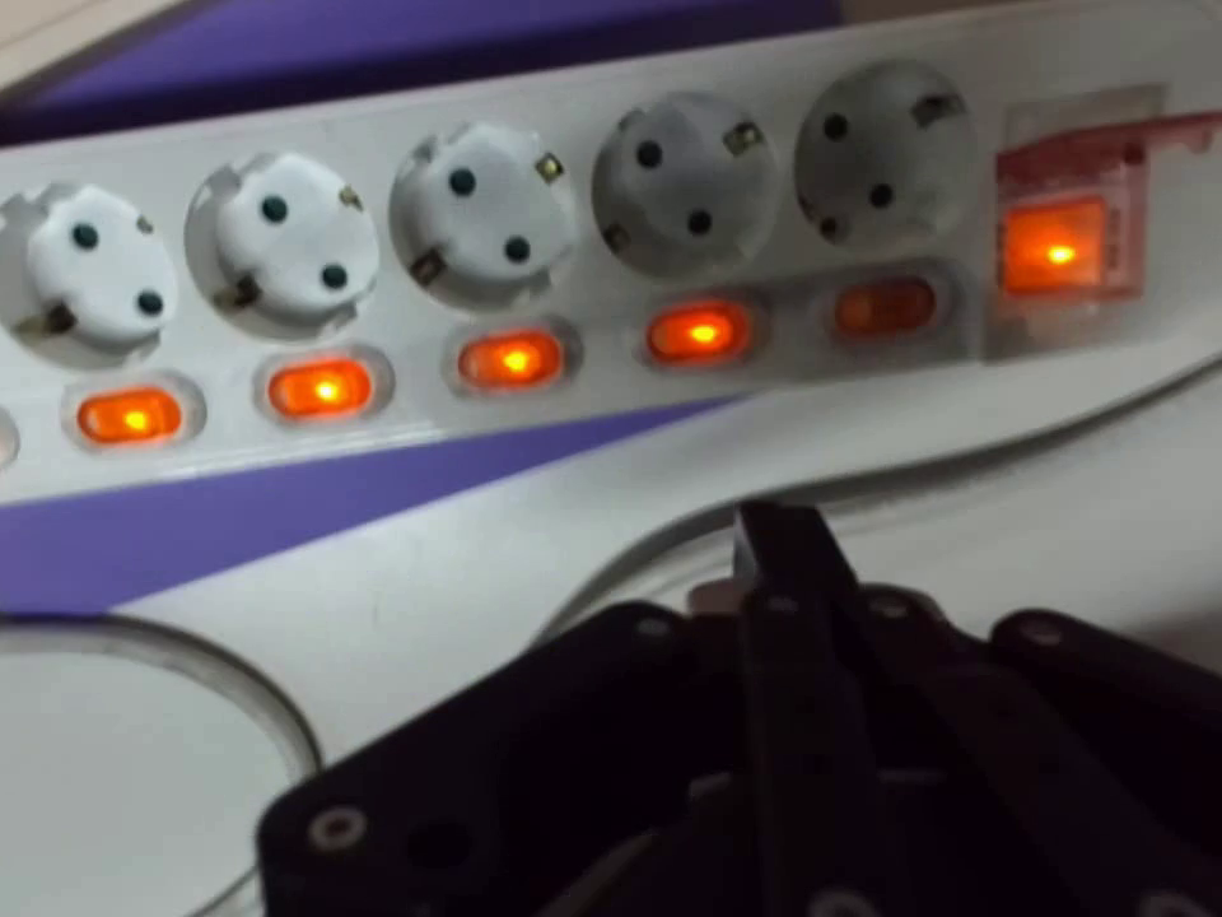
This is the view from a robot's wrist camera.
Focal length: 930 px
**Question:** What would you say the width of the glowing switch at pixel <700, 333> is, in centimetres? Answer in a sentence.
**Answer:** Side to side, the width of the glowing switch at pixel <700, 333> is about 1.4 centimetres.

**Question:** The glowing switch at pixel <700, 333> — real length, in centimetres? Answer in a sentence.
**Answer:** Measured along its longest side, the glowing switch at pixel <700, 333> is about 2.4 centimetres.

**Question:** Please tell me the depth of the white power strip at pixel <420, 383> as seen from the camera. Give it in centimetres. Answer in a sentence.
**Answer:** Seen from the camera, the white power strip at pixel <420, 383> lies at a depth of 20.6 centimetres.

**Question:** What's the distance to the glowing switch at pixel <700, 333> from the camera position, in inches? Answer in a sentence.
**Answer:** Relative to the camera, the glowing switch at pixel <700, 333> sits at a depth of 8.1 inches.

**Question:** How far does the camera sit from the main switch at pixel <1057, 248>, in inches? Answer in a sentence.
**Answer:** In camera coordinates, the main switch at pixel <1057, 248> has a depth of 8.1 inches.

